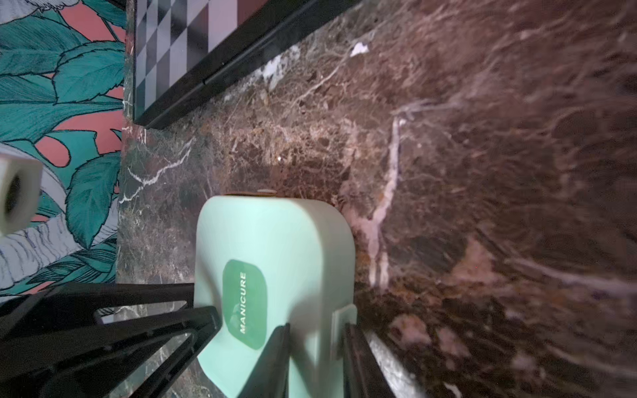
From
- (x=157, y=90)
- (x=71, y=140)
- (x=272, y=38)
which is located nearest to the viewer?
(x=272, y=38)

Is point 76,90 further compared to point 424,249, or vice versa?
point 76,90

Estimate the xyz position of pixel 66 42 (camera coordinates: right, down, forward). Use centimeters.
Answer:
(-41.9, -25.2, 37.4)

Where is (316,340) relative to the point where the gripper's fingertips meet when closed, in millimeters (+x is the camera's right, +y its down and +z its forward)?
(0, -3, -11)

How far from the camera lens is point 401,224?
0.308 feet

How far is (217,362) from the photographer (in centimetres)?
13.0

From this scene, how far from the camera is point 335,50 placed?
113 mm

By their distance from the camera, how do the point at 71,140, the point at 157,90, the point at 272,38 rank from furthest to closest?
the point at 71,140
the point at 157,90
the point at 272,38

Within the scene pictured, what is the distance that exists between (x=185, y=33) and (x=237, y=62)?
0.167ft

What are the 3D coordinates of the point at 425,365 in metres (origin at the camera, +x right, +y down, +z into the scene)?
(0.044, 0.060, 0.088)

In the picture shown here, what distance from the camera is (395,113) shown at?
9.5cm

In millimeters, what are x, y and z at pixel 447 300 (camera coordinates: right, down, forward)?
(49, 34, 84)

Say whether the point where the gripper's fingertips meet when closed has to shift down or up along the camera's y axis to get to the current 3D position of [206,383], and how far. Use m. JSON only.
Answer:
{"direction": "down", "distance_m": 0.099}

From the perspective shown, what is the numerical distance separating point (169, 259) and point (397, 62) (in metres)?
0.278

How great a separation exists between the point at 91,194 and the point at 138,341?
0.452m

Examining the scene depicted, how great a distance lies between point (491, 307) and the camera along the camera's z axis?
7.6 centimetres

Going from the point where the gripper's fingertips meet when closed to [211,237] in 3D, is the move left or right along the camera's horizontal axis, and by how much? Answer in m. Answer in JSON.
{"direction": "left", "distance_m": 0.062}

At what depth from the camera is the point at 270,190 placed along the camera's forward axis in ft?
0.475

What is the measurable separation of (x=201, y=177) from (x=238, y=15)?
0.419 feet

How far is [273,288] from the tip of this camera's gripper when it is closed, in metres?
0.025

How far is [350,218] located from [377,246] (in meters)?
0.018

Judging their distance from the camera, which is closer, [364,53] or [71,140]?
[364,53]

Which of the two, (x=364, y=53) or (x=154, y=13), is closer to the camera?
(x=364, y=53)

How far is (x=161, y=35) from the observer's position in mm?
186

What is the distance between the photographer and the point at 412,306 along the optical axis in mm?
91

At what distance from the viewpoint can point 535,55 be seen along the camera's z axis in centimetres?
6.9

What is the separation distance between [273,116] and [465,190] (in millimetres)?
112
